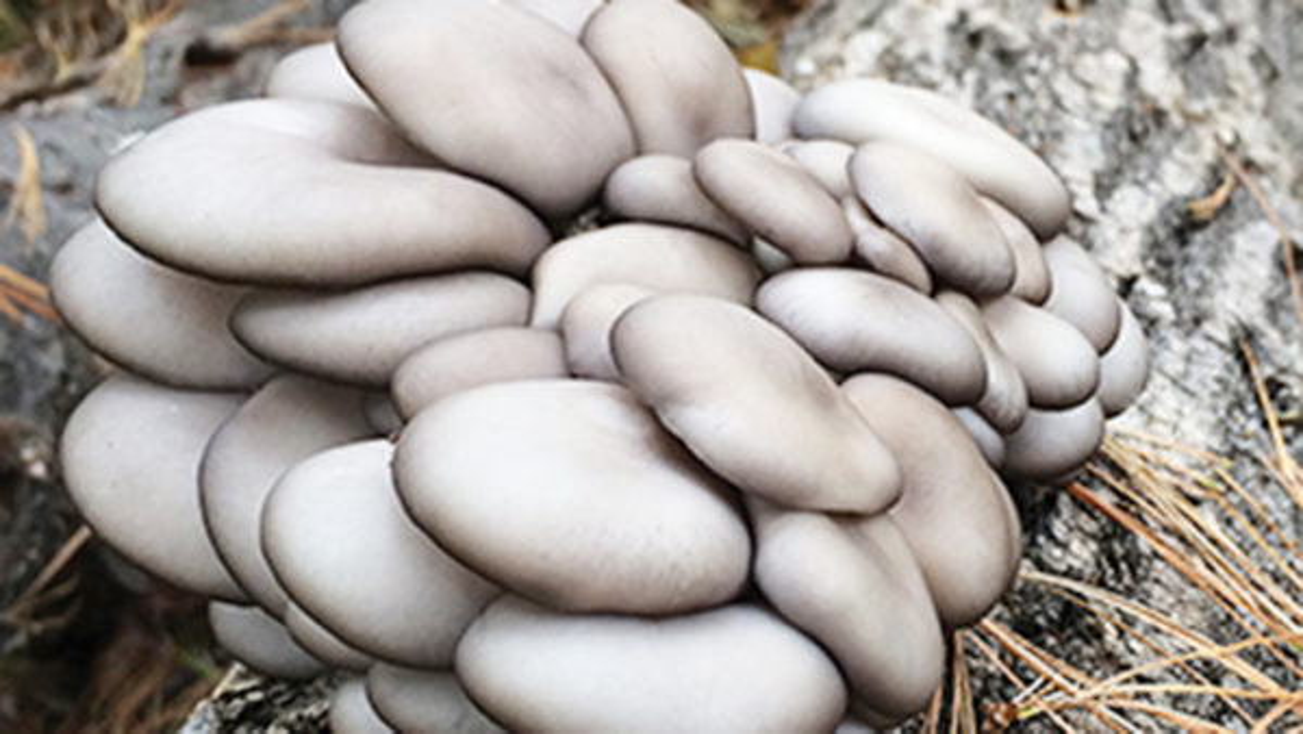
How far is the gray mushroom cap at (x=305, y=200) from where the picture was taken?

303 mm.

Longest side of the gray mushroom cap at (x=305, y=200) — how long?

80 mm.

